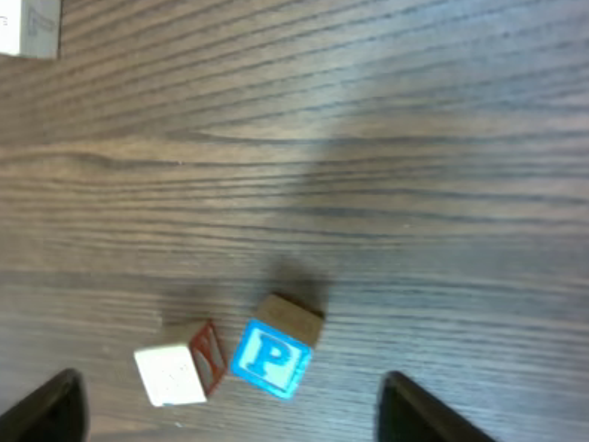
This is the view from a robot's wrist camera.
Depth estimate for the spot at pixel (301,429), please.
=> 0.248 m
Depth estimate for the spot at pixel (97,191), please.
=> 0.243 m
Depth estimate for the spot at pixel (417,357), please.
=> 0.226 m
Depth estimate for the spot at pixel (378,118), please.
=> 0.206 m
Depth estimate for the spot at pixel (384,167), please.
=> 0.210 m
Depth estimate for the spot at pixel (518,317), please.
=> 0.212 m
